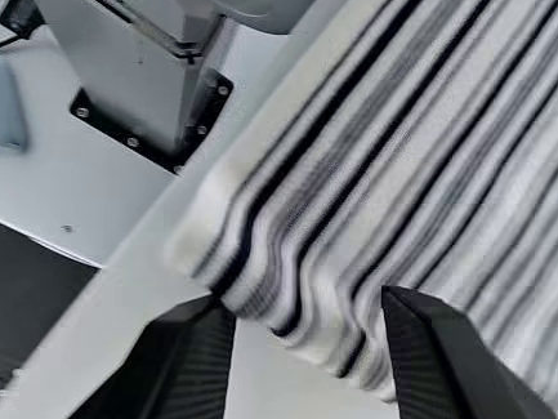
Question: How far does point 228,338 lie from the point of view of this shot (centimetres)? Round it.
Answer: About 9 centimetres

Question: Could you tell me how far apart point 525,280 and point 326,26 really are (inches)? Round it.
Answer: About 4 inches

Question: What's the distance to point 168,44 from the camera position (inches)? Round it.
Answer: About 10 inches

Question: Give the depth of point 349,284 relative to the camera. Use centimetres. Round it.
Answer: About 10 centimetres

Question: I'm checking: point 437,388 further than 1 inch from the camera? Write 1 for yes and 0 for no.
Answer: 1

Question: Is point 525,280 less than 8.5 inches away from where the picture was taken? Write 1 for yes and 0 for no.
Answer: 1

